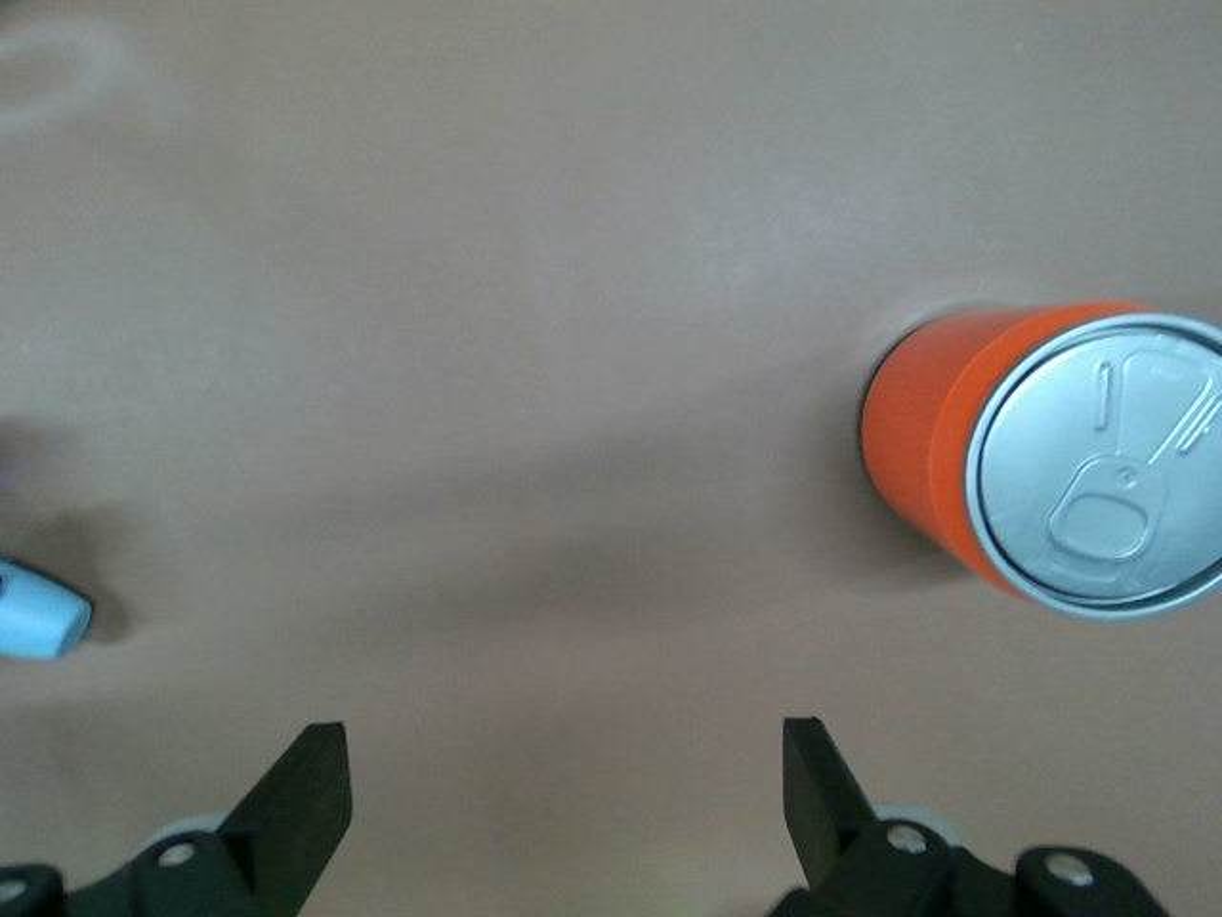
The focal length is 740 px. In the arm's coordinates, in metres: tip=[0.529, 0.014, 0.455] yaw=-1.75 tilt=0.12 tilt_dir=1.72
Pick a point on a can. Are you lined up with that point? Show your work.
Can: pixel (1072, 459)
Going straight down, the gripper lands at: (662, 446)
Error right in the image ≈ 0.228 m
Error up in the image ≈ 0.022 m
Image right, in the arm's axes = (cos(yaw), sin(yaw)) = (cos(-1.75), sin(-1.75)) = (-0.178, -0.984)
Image up, in the arm's axes = (-sin(yaw), cos(yaw)) = (0.984, -0.178)
Move = error right × image right + error up × image up = 0.228 × (-0.178, -0.984) + 0.022 × (0.984, -0.178) = (-0.019, -0.228) m
Target = tip + move = (0.529, 0.014) + (-0.019, -0.228) = (0.510, -0.214) m
Length of the move = √((-0.019)² + (-0.228)²) = 0.229 m
Lined up (within 0.02 m)? 0.229 ≥ 0.02, so no
